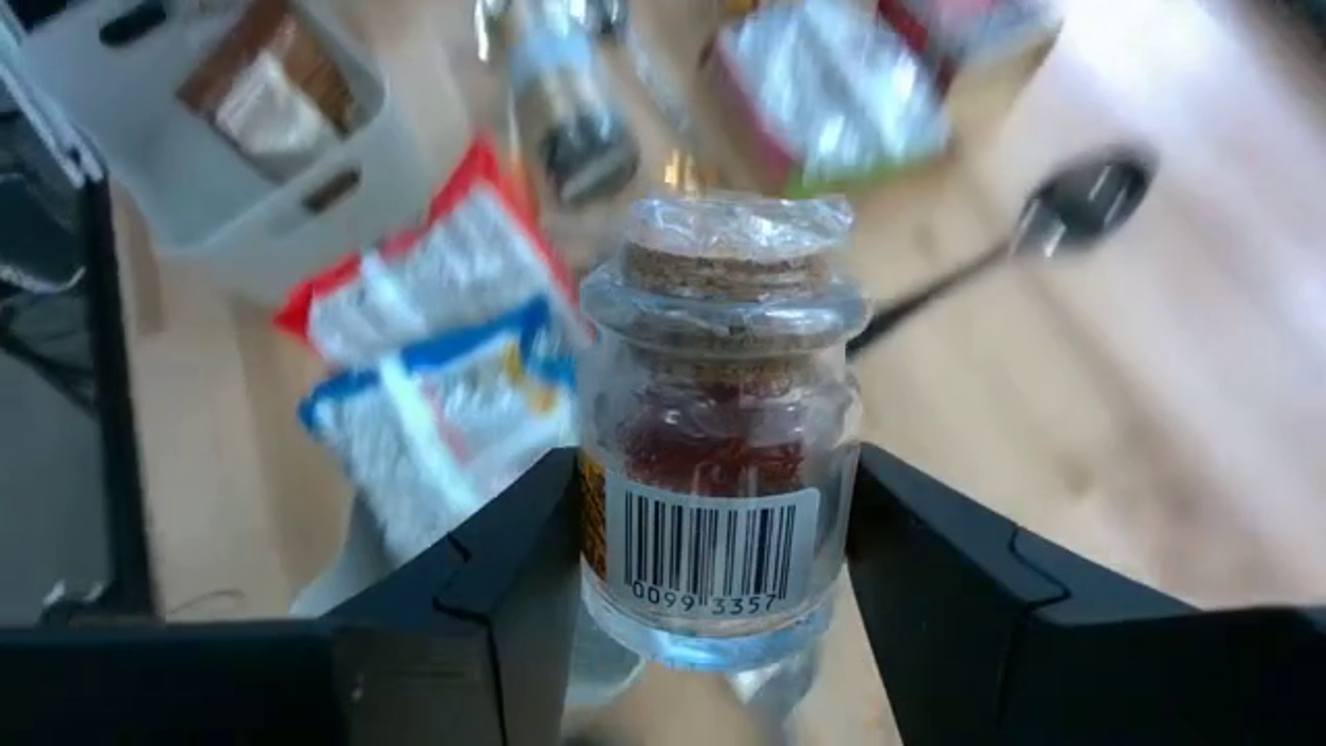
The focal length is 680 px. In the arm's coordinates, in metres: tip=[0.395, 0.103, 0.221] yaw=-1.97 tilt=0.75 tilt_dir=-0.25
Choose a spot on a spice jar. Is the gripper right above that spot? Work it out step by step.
Spice jar: pixel (726, 309)
Spot straight below the gripper: (723, 484)
Gap right in the picture ~ 0.002 m
Gap up in the picture ~ 0.013 m
Picture right, in the arm's axes = (cos(yaw), sin(yaw)) = (cos(-1.97), sin(-1.97)) = (-0.389, -0.921)
Picture up, in the arm's axes = (-sin(yaw), cos(yaw)) = (0.921, -0.389)
Move = gap right * picture right + gap up * picture up = 0.002 * (-0.389, -0.921) + 0.013 * (0.921, -0.389) = (0.011, -0.007) m
New position = tip + move = (0.395, 0.103) + (0.011, -0.007) = (0.406, 0.096) m
Length of the move = sqrt(0.011**2 + (-0.007)**2) = 0.013 m
Lined up (within 0.02 m)? 0.013 < 0.02, so yes
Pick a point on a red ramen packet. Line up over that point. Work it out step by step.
Red ramen packet: pixel (448, 272)
Spot straight below the gripper: (723, 484)
Gap right in the picture ~ -0.112 m
Gap up in the picture ~ 0.114 m
Picture right, in the arm's axes = (cos(yaw), sin(yaw)) = (cos(-1.97), sin(-1.97)) = (-0.389, -0.921)
Picture up, in the arm's axes = (-sin(yaw), cos(yaw)) = (0.921, -0.389)
Move = gap right * picture right + gap up * picture up = -0.112 * (-0.389, -0.921) + 0.114 * (0.921, -0.389) = (0.149, 0.059) m
New position = tip + move = (0.395, 0.103) + (0.149, 0.059) = (0.544, 0.162) m
Length of the move = sqrt(0.149**2 + 0.059**2) = 0.160 m
Lined up before moving (within 0.02 m)? 0.160 >= 0.02, so no
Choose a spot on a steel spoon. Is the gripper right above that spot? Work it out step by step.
Steel spoon: pixel (1084, 199)
Spot straight below the gripper: (723, 484)
Gap right in the picture ~ 0.187 m
Gap up in the picture ~ 0.193 m
Picture right, in the arm's axes = (cos(yaw), sin(yaw)) = (cos(-1.97), sin(-1.97)) = (-0.389, -0.921)
Picture up, in the arm's axes = (-sin(yaw), cos(yaw)) = (0.921, -0.389)
Move = gap right * picture right + gap up * picture up = 0.187 * (-0.389, -0.921) + 0.193 * (0.921, -0.389) = (0.105, -0.247) m
New position = tip + move = (0.395, 0.103) + (0.105, -0.247) = (0.500, -0.144) m
Length of the move = sqrt(0.105**2 + (-0.247)**2) = 0.268 m
Lined up (within 0.02 m)? 0.268 >= 0.02, so no
